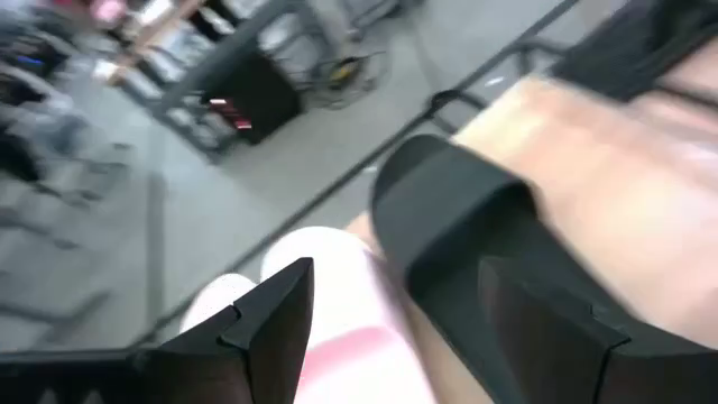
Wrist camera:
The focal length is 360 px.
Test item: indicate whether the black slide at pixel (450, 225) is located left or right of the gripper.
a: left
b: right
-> b: right
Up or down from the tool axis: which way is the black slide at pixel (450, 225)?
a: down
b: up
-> a: down
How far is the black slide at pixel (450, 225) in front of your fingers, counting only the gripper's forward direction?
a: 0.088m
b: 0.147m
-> a: 0.088m
